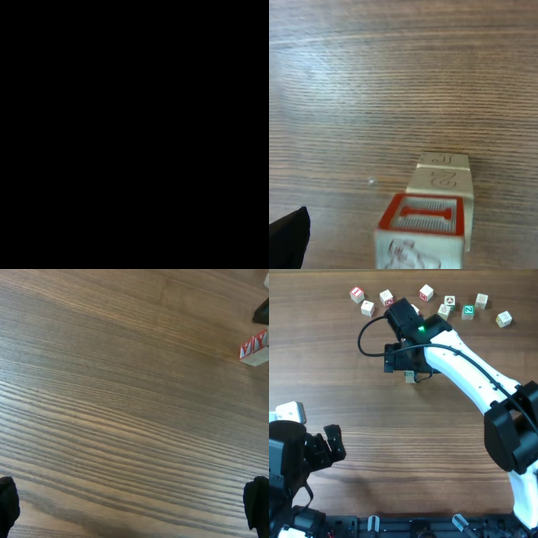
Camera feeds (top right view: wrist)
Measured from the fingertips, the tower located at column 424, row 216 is 0.8cm away.
